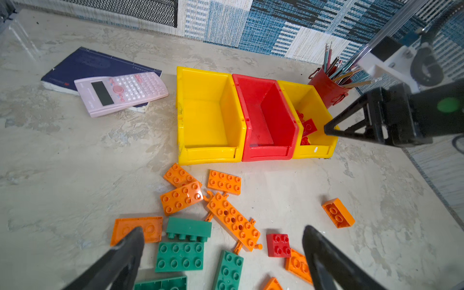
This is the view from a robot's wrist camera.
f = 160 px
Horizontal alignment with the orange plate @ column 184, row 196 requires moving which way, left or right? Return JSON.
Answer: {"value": "left"}
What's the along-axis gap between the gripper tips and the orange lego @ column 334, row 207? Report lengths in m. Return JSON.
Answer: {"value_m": 0.174}
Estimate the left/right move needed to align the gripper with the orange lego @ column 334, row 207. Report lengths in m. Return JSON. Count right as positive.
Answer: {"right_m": 0.231}
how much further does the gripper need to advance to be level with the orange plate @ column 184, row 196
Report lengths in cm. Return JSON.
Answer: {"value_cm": 13.8}
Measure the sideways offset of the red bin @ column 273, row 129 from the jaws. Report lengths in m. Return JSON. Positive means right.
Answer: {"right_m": 0.129}
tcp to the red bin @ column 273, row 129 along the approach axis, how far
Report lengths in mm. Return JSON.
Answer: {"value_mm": 311}
